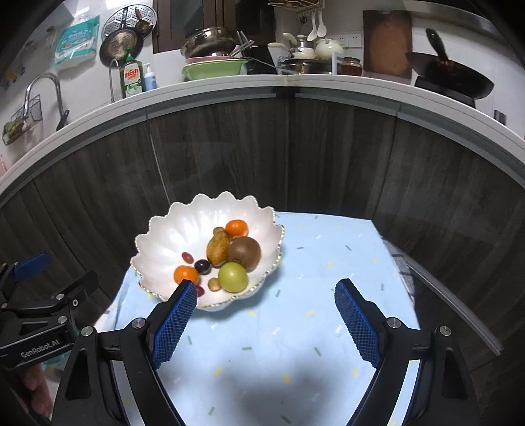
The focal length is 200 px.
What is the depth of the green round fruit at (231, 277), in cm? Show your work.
Real span ≈ 4.8 cm
Edge pixels: (219, 285), (245, 270)
Apparent span = √((245 - 219)² + (285 - 270)²) = 30 px
Distance = focal length · real span / apparent span = 200 · 4.8 / 30 = 32.0 cm
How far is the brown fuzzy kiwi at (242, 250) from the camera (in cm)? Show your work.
Real span ≈ 6.0 cm
Edge pixels: (229, 243), (259, 261)
Apparent span = √((259 - 229)² + (261 - 243)²) = 35 px
Distance = focal length · real span / apparent span = 200 · 6.0 / 35 = 34.3 cm
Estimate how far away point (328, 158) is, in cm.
54.8
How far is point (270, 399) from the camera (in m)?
0.192
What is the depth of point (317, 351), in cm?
24.4
